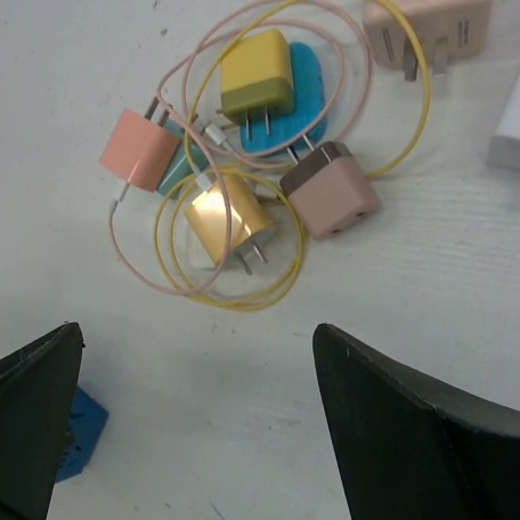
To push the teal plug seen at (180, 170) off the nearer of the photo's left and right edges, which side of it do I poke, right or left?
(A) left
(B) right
(B)

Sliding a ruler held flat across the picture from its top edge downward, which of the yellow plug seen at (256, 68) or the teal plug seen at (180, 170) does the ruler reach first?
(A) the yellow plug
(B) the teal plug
(A)

